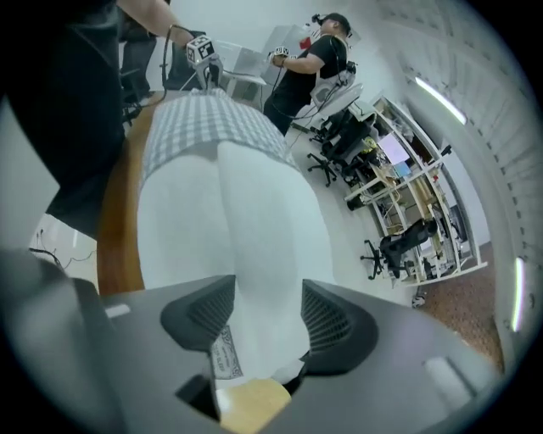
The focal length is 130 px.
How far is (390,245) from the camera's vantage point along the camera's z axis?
1420 mm
